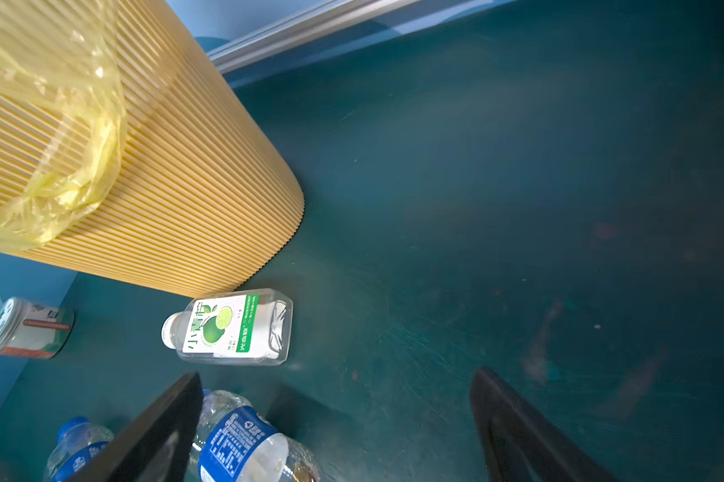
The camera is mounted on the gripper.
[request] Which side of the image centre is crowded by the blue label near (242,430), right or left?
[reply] left
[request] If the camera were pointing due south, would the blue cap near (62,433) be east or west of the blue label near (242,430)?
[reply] east
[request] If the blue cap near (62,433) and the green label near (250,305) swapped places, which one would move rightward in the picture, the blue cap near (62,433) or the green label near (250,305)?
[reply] the blue cap
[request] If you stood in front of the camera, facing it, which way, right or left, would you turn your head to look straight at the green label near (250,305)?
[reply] right
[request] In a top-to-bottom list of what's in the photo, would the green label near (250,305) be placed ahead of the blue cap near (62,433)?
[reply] yes
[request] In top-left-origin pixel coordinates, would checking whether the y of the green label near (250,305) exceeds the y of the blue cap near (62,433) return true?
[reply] no
